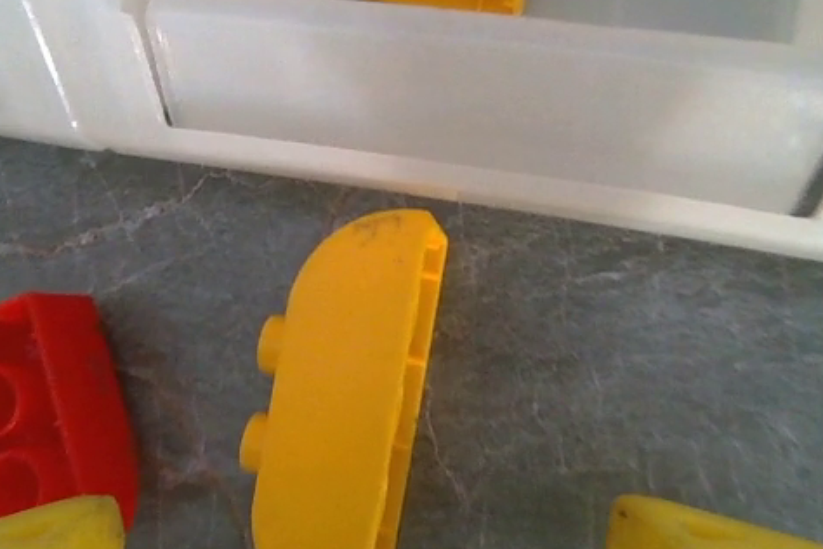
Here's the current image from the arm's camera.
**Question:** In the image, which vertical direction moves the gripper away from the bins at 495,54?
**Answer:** down

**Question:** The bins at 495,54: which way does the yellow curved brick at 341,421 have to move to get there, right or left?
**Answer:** right

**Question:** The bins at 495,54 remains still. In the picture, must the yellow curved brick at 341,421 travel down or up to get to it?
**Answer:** up

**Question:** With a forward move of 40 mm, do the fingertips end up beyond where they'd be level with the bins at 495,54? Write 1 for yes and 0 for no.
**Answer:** 1

